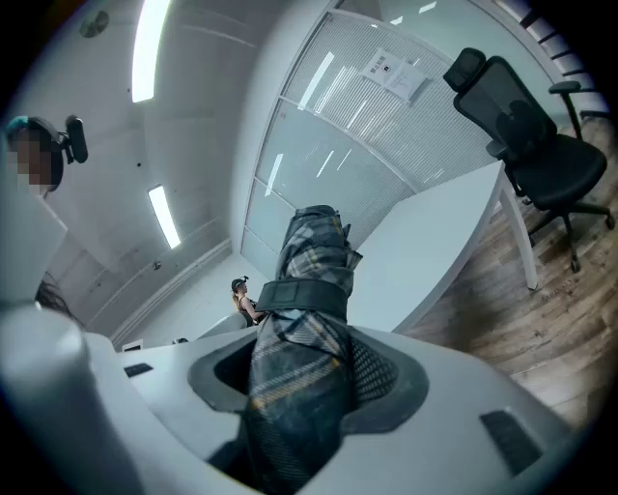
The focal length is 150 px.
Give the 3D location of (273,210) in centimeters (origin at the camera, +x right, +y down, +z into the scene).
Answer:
(-51.2, -53.9, 201.0)

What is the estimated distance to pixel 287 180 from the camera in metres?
1.659

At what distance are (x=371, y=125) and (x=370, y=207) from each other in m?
0.765

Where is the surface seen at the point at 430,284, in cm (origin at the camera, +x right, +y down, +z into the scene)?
(34.3, 10.4, 34.2)

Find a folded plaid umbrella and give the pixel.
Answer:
(301,359)

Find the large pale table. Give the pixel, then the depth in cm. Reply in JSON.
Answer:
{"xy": [435, 243], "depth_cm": 43.5}

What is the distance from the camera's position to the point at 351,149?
1175mm

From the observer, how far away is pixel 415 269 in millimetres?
449

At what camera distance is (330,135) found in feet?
3.866

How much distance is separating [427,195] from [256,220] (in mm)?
2242

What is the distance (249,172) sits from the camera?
5.920ft

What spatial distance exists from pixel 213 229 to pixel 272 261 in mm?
1520

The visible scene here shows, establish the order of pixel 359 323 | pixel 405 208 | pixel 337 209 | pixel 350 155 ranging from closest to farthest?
pixel 359 323 → pixel 405 208 → pixel 350 155 → pixel 337 209

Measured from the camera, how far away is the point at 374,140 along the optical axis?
3.419 feet

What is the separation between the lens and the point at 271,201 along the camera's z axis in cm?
193.8

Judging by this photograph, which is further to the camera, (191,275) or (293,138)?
(191,275)

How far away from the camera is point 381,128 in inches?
37.45

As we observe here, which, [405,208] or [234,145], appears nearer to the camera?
[405,208]

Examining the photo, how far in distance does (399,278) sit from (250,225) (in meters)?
2.425

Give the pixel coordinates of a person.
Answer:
(243, 295)
